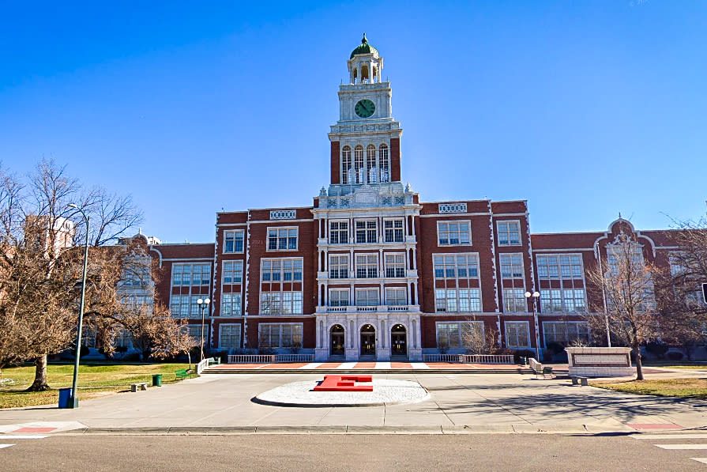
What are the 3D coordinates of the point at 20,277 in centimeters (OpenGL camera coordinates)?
(-1670, -206, -2386)

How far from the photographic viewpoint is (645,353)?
48.1 m

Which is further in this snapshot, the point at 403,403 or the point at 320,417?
the point at 403,403

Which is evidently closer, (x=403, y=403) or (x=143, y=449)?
(x=143, y=449)

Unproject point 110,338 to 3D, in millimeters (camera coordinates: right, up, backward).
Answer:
(-15172, -6424, -29719)

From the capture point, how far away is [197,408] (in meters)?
18.8

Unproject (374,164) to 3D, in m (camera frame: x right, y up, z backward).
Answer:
(2.41, 8.43, -55.72)

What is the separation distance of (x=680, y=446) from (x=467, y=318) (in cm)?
3822

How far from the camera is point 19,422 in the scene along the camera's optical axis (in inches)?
637

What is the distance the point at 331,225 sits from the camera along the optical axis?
52.1m

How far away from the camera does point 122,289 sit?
54.8 metres

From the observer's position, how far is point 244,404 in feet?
64.4

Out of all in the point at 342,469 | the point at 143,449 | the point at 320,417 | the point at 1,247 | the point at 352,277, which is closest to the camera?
the point at 342,469

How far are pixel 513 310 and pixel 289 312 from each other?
23.8m

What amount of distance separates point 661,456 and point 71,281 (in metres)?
28.3

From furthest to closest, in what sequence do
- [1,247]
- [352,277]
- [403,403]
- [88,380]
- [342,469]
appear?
1. [352,277]
2. [88,380]
3. [1,247]
4. [403,403]
5. [342,469]

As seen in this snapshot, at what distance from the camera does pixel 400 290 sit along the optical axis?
49.7 m

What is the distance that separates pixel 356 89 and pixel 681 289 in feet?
140

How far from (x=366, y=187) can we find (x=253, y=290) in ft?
55.6

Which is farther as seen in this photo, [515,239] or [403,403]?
[515,239]

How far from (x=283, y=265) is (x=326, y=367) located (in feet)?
55.3

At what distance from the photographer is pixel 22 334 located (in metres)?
21.2

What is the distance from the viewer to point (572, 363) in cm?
2961
